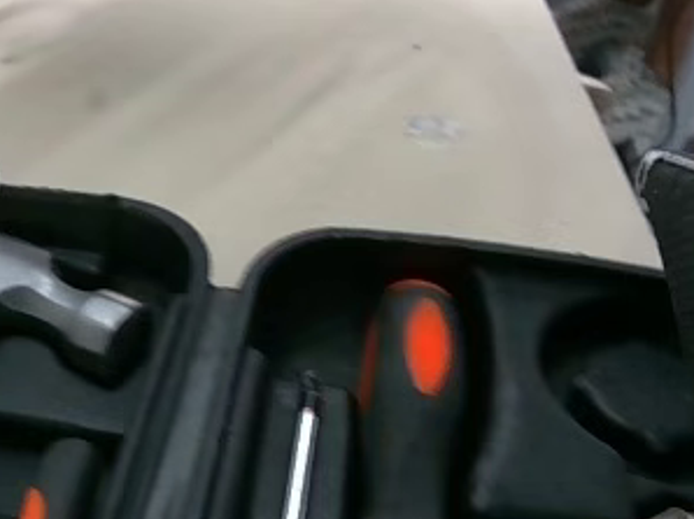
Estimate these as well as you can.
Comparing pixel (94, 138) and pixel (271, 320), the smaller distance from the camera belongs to pixel (271, 320).
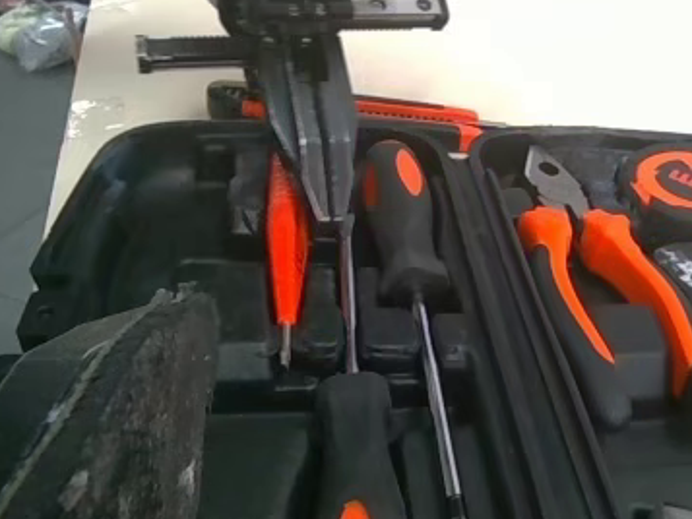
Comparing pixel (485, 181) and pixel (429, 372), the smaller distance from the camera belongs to pixel (429, 372).
